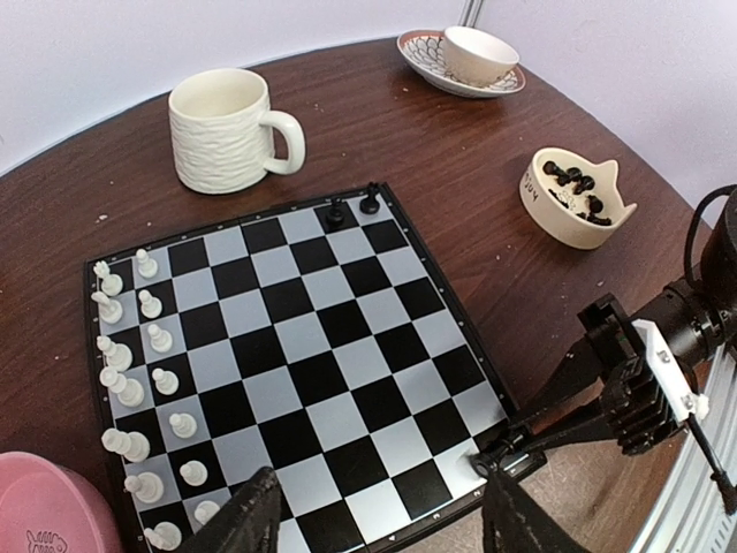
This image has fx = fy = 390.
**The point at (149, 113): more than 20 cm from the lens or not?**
yes

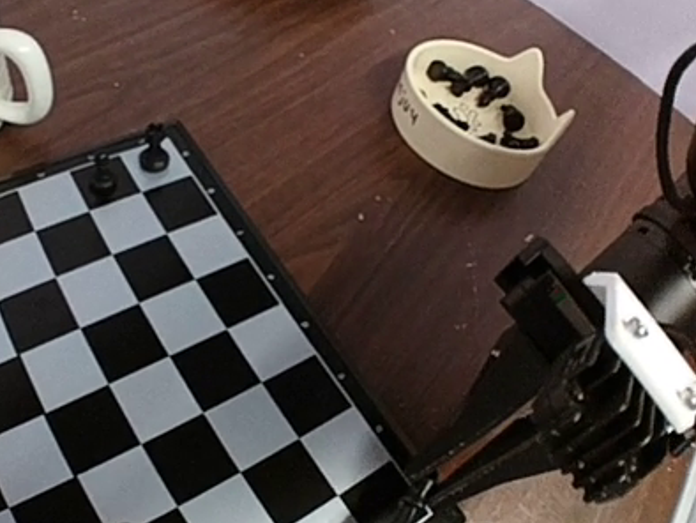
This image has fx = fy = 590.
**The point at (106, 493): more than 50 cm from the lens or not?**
no

